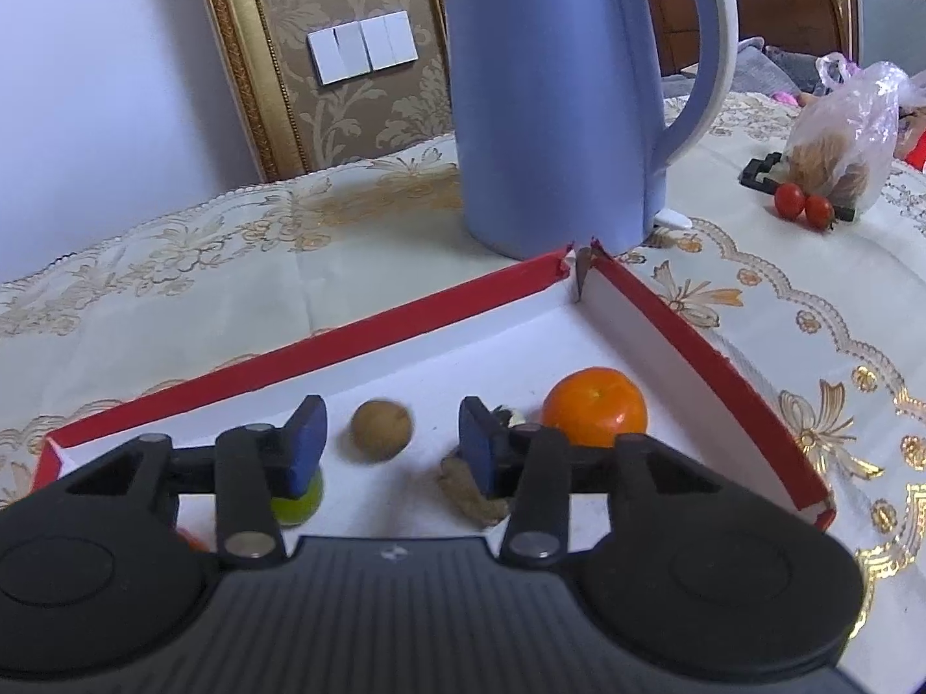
Prompt: which of the small brown fruit at (381, 431) and the blue kettle at (563, 73) does the camera see from farther away
Response: the blue kettle

Prompt: Any idea how wide the small brown fruit at (381, 431) is in m?
Response: 0.028 m

Prompt: The red tray at (342, 342) — depth in m?
Response: 0.234 m

